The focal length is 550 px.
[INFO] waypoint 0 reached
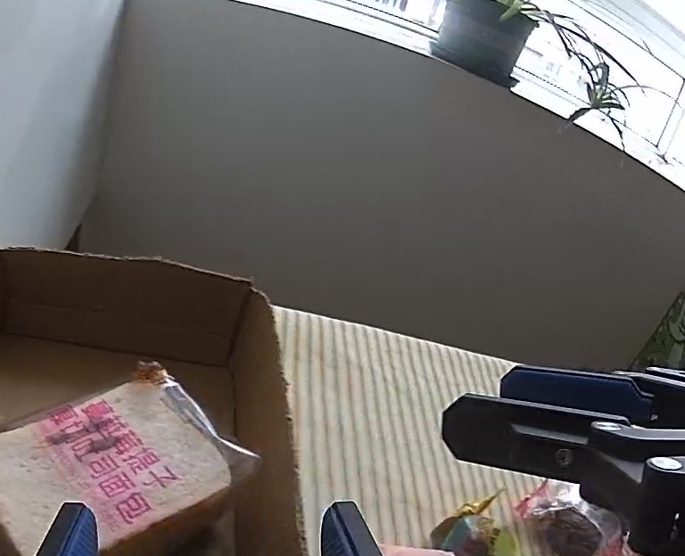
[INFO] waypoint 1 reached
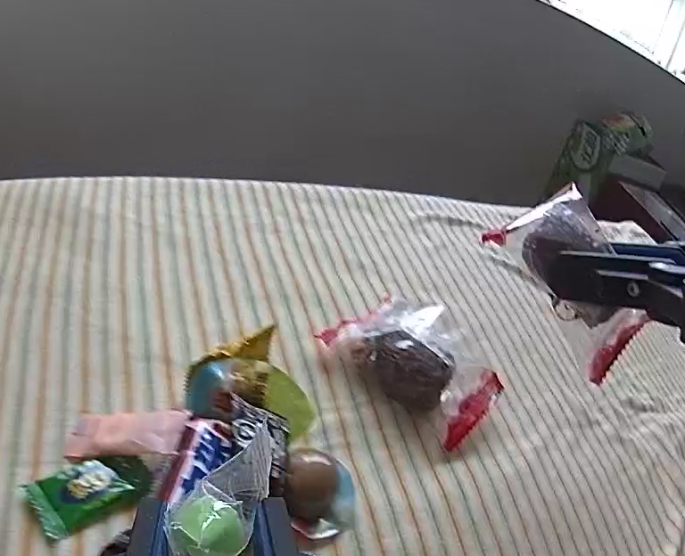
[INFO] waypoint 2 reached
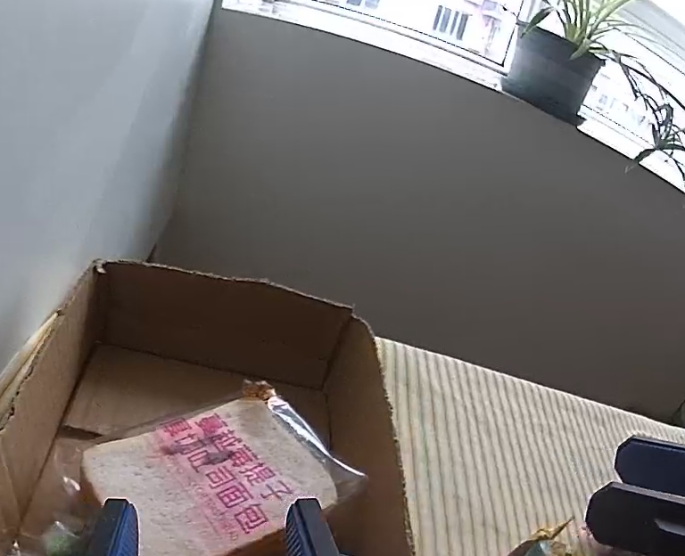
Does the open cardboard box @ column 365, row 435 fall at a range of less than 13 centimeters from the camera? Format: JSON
{"estimate": false}
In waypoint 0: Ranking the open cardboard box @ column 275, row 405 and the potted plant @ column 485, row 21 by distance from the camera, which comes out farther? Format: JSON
{"estimate": "potted plant"}
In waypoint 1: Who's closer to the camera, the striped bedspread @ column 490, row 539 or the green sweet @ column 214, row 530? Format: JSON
{"estimate": "green sweet"}
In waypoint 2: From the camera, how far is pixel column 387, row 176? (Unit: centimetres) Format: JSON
{"estimate_cm": 79.3}
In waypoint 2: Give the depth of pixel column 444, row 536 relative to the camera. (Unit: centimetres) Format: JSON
{"estimate_cm": 28.6}
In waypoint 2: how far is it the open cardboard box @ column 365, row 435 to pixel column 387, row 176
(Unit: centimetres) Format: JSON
{"estimate_cm": 56.8}
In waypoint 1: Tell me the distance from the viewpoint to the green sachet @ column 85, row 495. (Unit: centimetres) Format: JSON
{"estimate_cm": 16.5}
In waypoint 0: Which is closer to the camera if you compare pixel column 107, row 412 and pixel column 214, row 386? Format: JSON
{"estimate": "pixel column 107, row 412"}
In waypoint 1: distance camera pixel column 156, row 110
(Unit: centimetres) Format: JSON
{"estimate_cm": 71.4}
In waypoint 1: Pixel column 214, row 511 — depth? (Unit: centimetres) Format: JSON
{"estimate_cm": 10.5}
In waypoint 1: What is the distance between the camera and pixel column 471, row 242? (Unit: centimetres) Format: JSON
{"estimate_cm": 40.3}
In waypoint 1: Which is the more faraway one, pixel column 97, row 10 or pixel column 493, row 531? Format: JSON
{"estimate": "pixel column 97, row 10"}
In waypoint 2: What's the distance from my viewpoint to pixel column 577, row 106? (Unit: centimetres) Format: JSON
{"estimate_cm": 76.9}
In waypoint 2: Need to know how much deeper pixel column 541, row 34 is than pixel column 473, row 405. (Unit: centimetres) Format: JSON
{"estimate_cm": 31.1}
